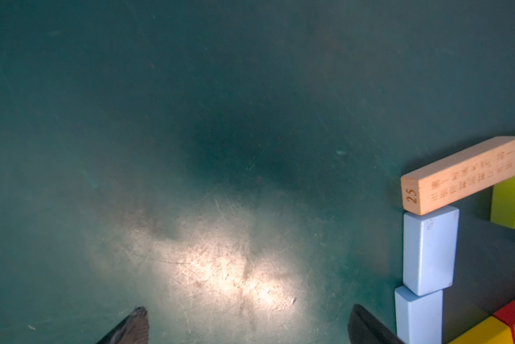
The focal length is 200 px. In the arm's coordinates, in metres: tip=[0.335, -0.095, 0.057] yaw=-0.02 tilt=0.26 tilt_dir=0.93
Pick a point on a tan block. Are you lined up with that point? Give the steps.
Tan block: at (462, 174)
Spot straight below the gripper: (240, 250)
Gap right in the picture ≈ 0.142 m
Gap up in the picture ≈ 0.048 m
Picture right, in the arm's axes = (cos(yaw), sin(yaw)) = (cos(-0.02), sin(-0.02)) = (1.000, -0.020)
Picture up, in the arm's axes = (-sin(yaw), cos(yaw)) = (0.020, 1.000)
Move = gap right × picture right + gap up × picture up = 0.142 × (1.000, -0.020) + 0.048 × (0.020, 1.000) = (0.143, 0.045) m
New position = tip + move = (0.335, -0.095) + (0.143, 0.045) = (0.478, -0.050) m
Length of the move = √(0.143² + 0.045²) = 0.150 m
Lined up (within 0.02 m)? 0.150 ≥ 0.02, so no
